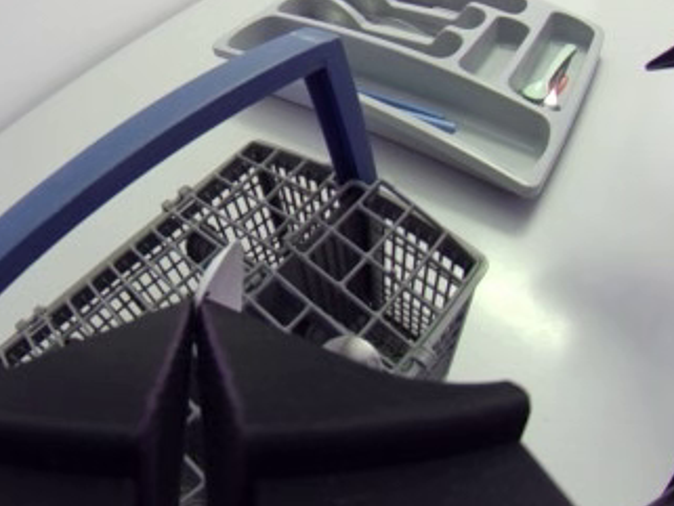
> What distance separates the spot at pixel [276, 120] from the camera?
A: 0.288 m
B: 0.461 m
B
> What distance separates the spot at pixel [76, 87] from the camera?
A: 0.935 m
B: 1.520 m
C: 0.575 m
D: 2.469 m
C
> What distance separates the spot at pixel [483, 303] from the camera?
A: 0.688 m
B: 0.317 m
B
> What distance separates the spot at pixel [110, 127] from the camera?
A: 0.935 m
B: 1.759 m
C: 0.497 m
C
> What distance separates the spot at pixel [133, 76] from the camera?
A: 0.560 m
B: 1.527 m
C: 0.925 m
A
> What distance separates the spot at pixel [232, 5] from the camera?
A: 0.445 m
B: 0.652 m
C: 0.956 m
B
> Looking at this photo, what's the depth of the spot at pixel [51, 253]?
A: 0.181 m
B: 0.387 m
B
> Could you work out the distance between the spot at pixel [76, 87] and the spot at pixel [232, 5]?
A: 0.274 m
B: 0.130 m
A
